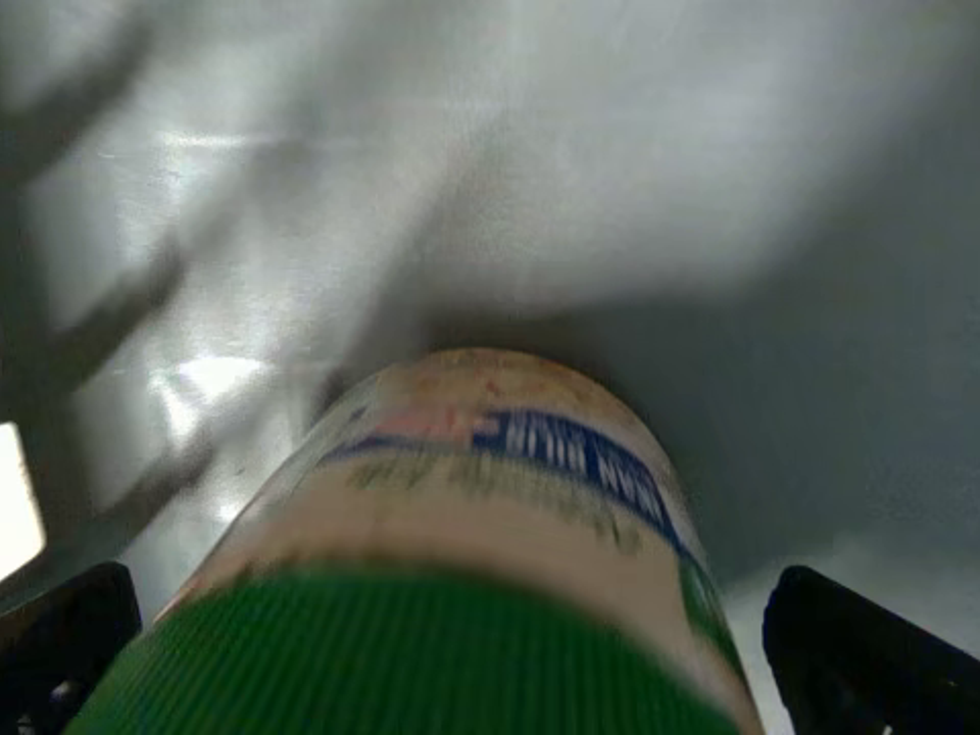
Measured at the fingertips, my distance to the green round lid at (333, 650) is 4.9 cm.
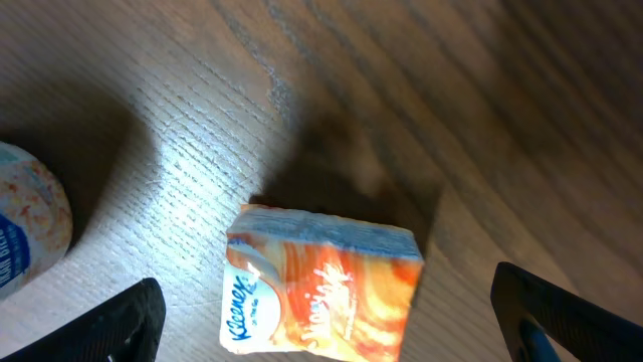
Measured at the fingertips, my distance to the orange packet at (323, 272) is 2.1 cm.
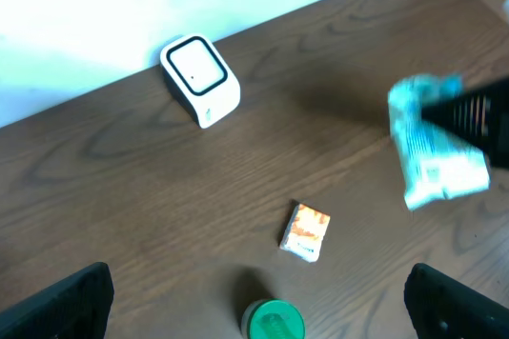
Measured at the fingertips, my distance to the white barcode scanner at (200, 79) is 43.2 cm.
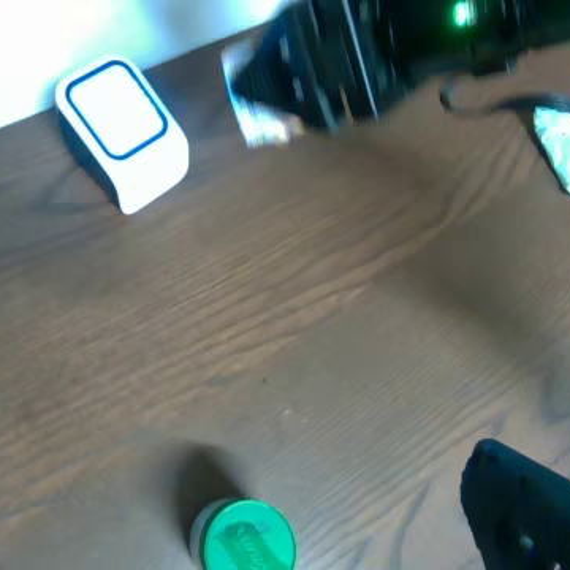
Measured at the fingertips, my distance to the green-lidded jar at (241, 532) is 29.7 cm.
